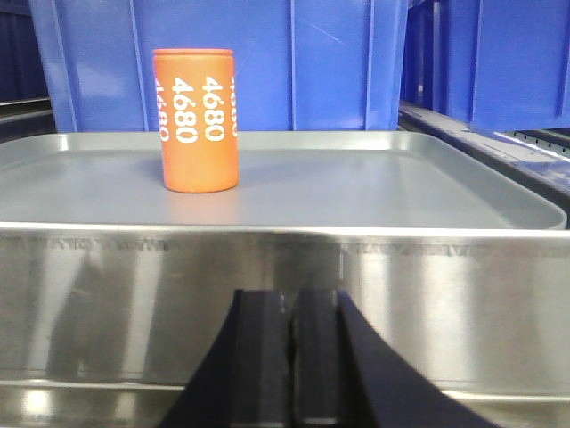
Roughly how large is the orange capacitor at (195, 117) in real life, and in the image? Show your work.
True size ≈ 7.9 cm
Endpoints: (193, 49), (199, 192)
Size in pixels = √((199 - 193)² + (192 - 49)²) = 143 px
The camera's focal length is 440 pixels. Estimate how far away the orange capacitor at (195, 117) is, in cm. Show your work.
Distance from the camera = focal length · true size / size in pixels = 440 · 7.9 / 143 = 24.3 cm
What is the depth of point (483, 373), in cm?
18.0
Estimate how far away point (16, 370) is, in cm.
19.8
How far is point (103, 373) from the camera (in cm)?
19.4
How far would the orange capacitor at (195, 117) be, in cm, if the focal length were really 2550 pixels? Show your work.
Distance from the camera = focal length · true size / size in pixels = 2550 · 7.9 / 143 = 140.9 cm
